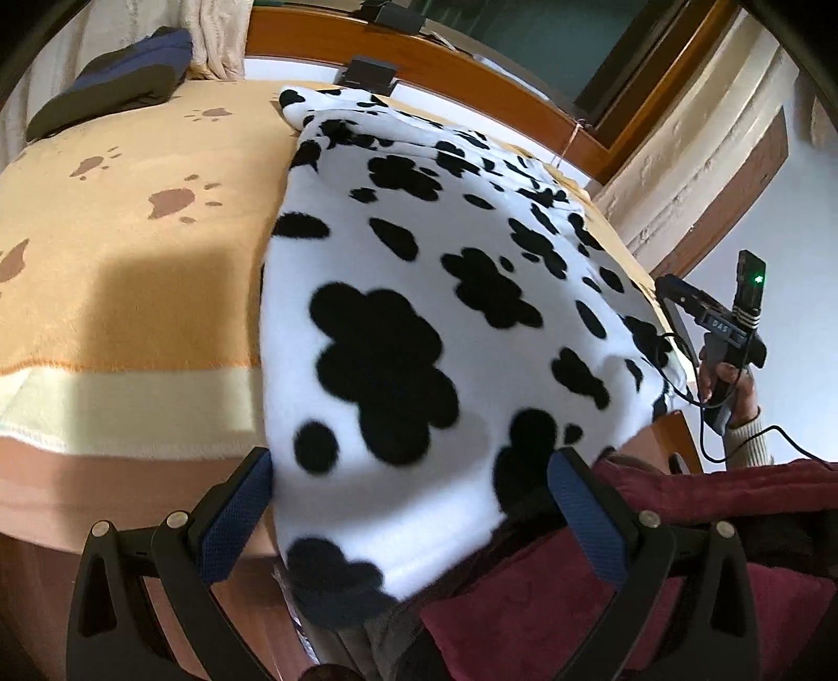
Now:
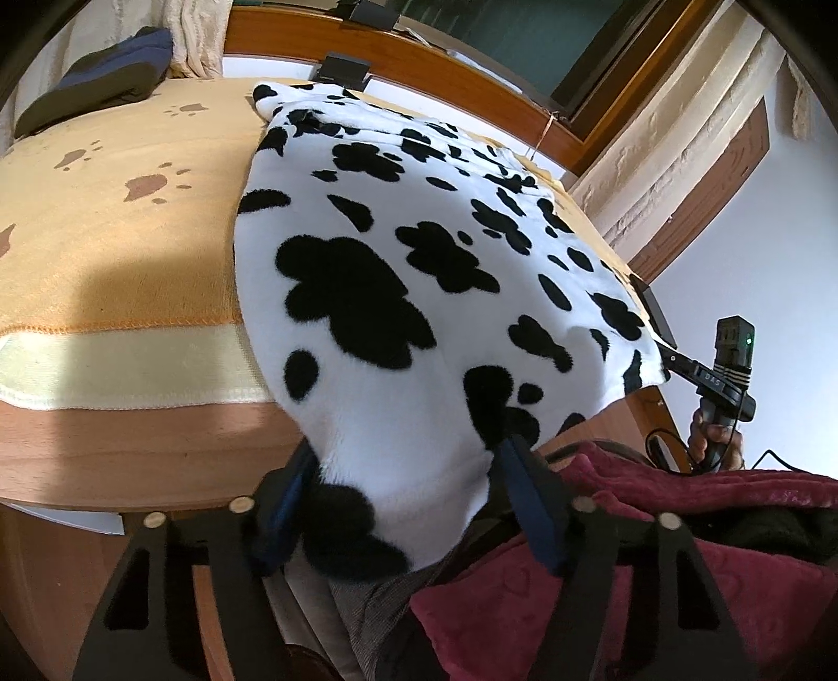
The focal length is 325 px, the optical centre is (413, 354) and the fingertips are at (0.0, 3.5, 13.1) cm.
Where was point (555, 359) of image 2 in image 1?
[595, 396]
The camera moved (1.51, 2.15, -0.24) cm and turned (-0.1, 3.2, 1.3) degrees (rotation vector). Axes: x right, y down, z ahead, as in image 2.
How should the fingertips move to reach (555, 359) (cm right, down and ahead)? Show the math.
Same point in image 1: (595, 396)
Lens distortion: too large to triangulate
Depth by eye ≈ 20.2 cm
Right of the camera ≈ 9.5 cm
Down from the camera ≈ 0.3 cm
From the fingertips = (right, down, depth) − fingertips = (9.5, 0.3, 20.2) − (0.0, 3.5, 13.1) = (9.5, -3.2, 7.1) cm
Is that point where the fingertips would close? no
